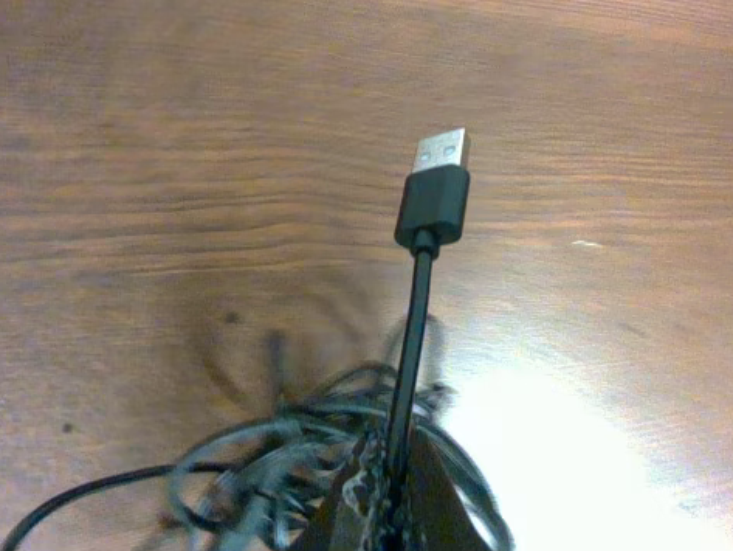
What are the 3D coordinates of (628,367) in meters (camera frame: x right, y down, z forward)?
(0.137, 0.048, 0.253)

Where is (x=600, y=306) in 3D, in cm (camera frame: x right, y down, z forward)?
(11.8, 1.6, 24.5)

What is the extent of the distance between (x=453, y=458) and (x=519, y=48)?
188mm

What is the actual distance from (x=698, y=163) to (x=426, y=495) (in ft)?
0.89

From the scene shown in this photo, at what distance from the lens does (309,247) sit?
0.20 meters

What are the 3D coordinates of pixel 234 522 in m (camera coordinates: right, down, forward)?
(-0.050, 0.095, 0.197)

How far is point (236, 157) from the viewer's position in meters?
0.19

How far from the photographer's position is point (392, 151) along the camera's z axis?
20.8 centimetres

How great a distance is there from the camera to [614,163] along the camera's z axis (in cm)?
24.1

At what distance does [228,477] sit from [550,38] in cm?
23.5

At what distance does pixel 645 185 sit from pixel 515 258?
8.6 cm

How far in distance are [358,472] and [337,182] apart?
0.14m

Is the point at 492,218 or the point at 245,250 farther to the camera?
the point at 492,218

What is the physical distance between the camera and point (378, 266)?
210mm

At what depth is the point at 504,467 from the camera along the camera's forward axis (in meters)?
0.23

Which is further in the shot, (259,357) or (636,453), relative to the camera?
(636,453)

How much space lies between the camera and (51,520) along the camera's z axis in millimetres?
183

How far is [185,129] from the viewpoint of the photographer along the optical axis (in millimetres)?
185

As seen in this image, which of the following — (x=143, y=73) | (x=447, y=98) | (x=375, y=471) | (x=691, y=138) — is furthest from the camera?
(x=691, y=138)

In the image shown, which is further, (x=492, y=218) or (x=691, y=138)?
(x=691, y=138)

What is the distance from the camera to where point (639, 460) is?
10.24 inches

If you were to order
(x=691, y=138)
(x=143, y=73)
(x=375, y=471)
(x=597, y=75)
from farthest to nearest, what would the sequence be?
(x=691, y=138) → (x=597, y=75) → (x=143, y=73) → (x=375, y=471)

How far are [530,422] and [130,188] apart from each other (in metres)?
0.20
